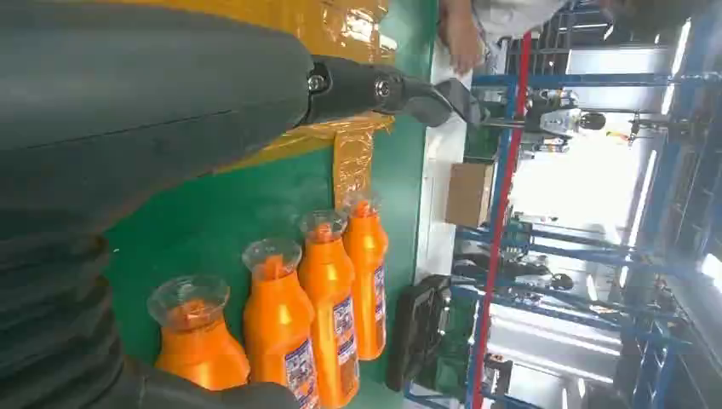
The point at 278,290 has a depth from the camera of 0.372 m.
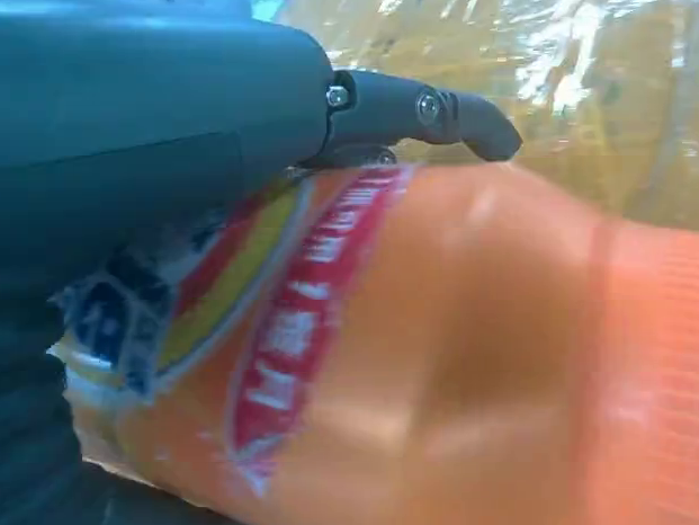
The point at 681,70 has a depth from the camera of 0.145 m.
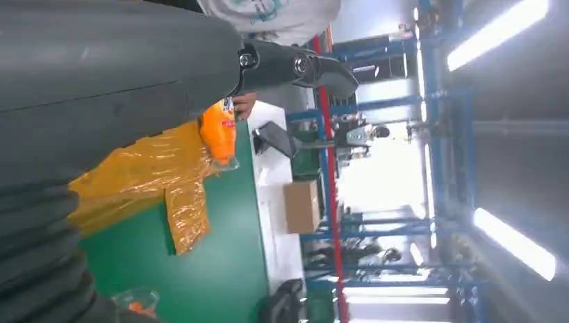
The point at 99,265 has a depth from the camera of 0.353 m.
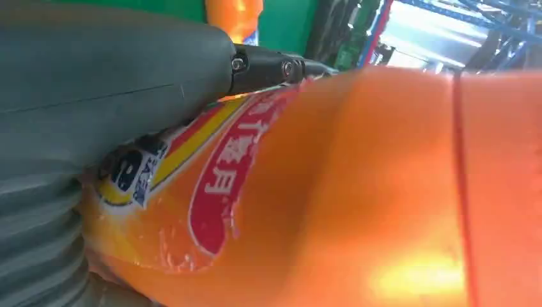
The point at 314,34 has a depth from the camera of 0.809 m.
